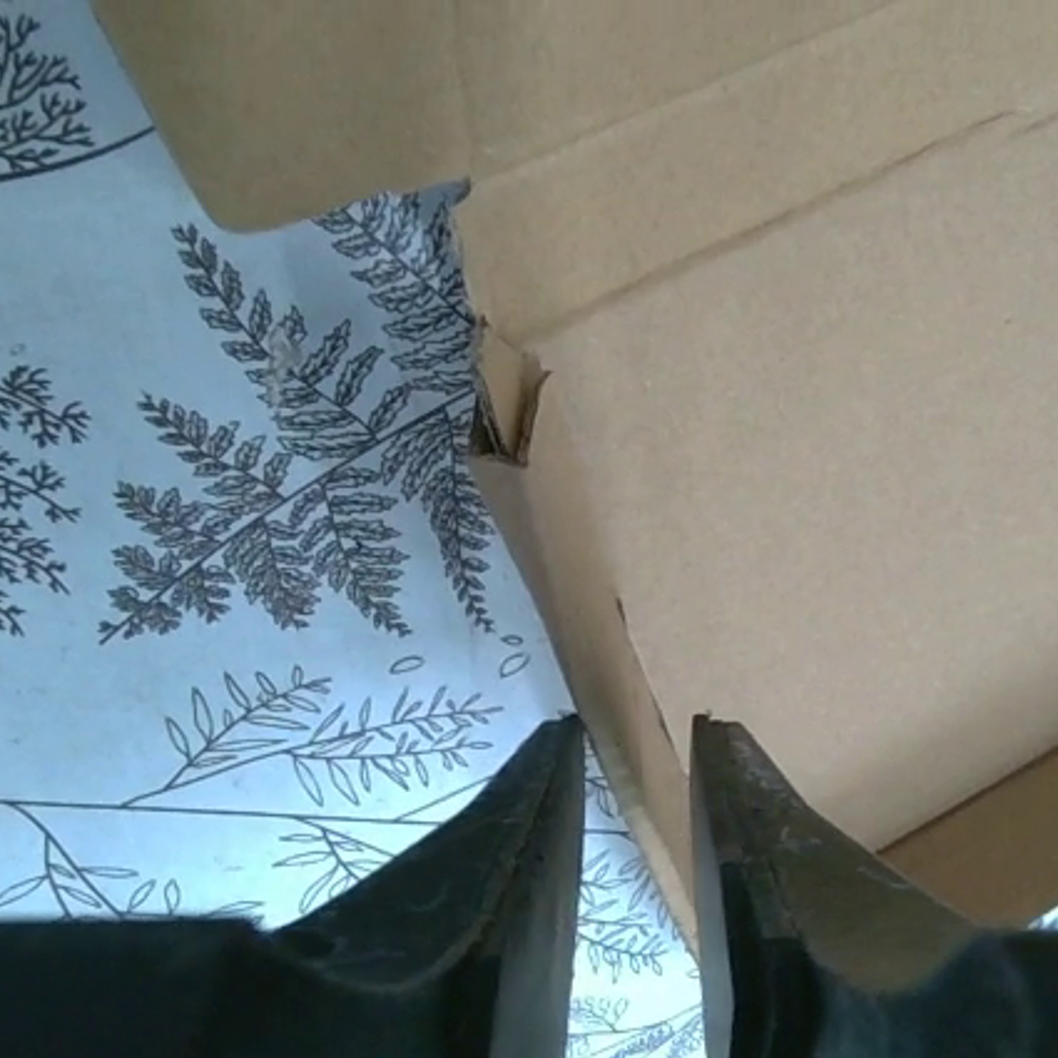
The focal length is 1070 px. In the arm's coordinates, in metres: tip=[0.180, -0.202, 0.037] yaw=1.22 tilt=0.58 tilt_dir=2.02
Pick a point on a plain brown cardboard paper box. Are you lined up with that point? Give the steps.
Plain brown cardboard paper box: at (999, 424)
Spot straight below the gripper: (597, 678)
Error right in the image ≈ 0.078 m
Error up in the image ≈ 0.029 m
Image right, in the arm's axes = (cos(yaw), sin(yaw)) = (cos(1.22), sin(1.22)) = (0.344, 0.939)
Image up, in the arm's axes = (-sin(yaw), cos(yaw)) = (-0.939, 0.344)
Move = error right × image right + error up × image up = 0.078 × (0.344, 0.939) + 0.029 × (-0.939, 0.344) = (0.000, 0.083) m
Target = tip + move = (0.180, -0.202) + (0.000, 0.083) = (0.180, -0.119) m
Distance to move = √(0.000² + 0.083²) = 0.083 m
Lined up (within 0.02 m)? 0.083 ≥ 0.02, so no
